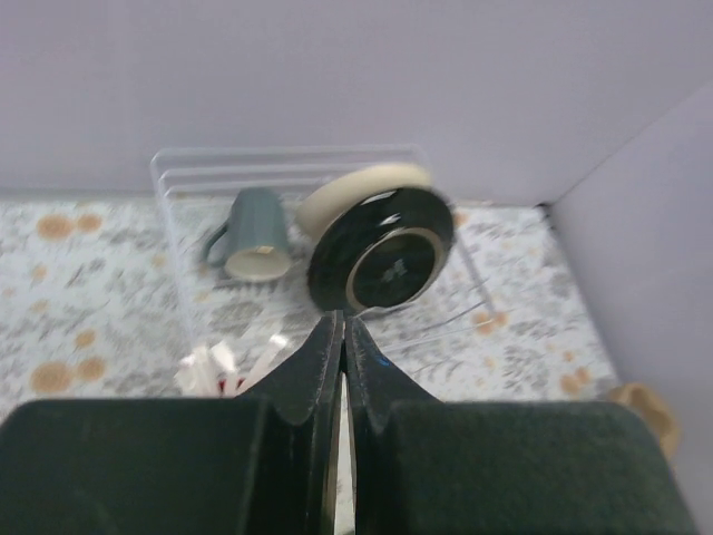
Input: I'd like to know the distance between pixel (670, 212) and pixel (165, 83). Measure in millimetres.
Output: ~793 mm
Input: Please report the distance between the lens and pixel (57, 285). Measure in millimetres.
Output: ~542 mm
Input: What is the direct line distance between pixel (407, 260) and pixel (342, 26)? Measure in millimetres.
Output: ~284 mm
Input: Can you tell how far pixel (407, 260) is from the camera? Measure in millimetres.
Output: ~563 mm
Input: Estimate the distance between the camera and pixel (670, 212). Measure in millimetres.
Output: ~724 mm
Input: What's the spatial distance between pixel (57, 285) and pixel (489, 51)? Measure in millimetres.
Output: ~626 mm
